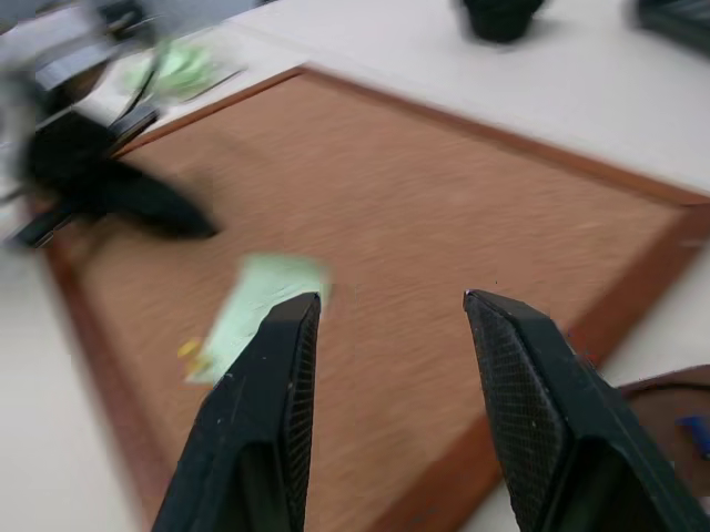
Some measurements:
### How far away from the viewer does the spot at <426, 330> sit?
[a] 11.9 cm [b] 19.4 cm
[b]

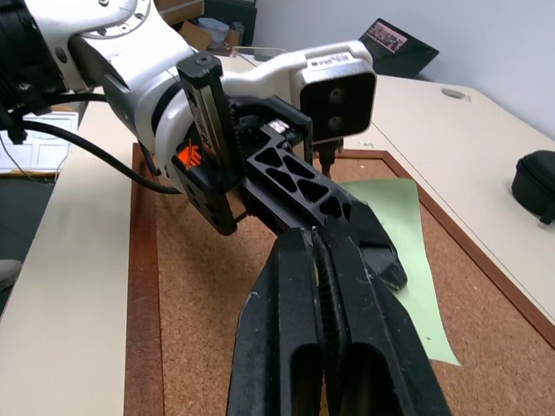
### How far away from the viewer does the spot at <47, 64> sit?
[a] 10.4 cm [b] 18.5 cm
[b]

